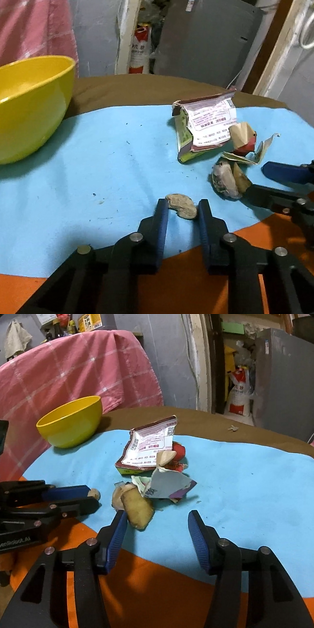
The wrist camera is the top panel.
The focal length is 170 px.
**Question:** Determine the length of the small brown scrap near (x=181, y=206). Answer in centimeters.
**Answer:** 2.5 cm.

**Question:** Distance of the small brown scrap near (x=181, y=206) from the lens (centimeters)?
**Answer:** 11.7 cm.

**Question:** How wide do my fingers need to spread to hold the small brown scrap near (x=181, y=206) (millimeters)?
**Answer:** 14 mm.

